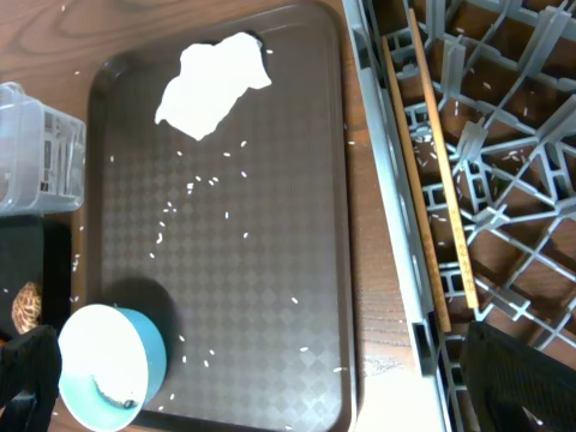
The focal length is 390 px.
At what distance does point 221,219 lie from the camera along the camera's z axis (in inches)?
15.20

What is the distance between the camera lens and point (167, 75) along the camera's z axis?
1.394 ft

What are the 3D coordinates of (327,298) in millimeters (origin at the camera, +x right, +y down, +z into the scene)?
(33, 72, 344)

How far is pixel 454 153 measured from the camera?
30.6cm

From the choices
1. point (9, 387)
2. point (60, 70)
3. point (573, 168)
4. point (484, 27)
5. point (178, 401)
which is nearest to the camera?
point (9, 387)

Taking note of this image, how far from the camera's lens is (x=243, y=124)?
38.7 centimetres

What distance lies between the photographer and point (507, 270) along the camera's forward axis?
30.0 centimetres

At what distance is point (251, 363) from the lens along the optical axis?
0.363 m

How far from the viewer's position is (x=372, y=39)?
324 mm

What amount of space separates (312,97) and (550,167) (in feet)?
0.646

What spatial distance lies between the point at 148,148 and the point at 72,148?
9.4 centimetres

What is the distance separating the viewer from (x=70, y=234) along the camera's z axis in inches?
17.99

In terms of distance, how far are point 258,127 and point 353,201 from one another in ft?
0.387

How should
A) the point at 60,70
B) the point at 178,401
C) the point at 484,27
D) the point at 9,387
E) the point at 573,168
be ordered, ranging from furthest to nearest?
the point at 60,70
the point at 178,401
the point at 484,27
the point at 573,168
the point at 9,387

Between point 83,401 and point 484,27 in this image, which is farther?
point 83,401

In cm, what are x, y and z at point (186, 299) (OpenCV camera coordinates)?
(-10.4, 8.5, 39.2)

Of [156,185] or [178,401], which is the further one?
[156,185]

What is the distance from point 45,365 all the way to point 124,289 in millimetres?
365

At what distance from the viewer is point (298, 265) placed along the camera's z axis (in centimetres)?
35.5

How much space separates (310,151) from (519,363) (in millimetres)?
301

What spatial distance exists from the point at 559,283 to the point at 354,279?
14.6cm

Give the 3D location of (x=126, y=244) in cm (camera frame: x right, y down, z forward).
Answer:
(-18.0, 3.1, 42.4)

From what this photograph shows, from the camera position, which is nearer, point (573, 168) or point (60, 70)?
point (573, 168)
